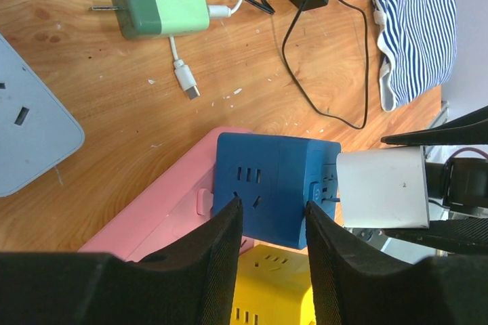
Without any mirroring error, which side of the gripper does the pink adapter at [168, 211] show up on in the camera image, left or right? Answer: Left.
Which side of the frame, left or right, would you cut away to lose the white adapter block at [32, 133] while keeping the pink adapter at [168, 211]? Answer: Left.
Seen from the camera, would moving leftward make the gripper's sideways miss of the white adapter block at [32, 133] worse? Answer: No.
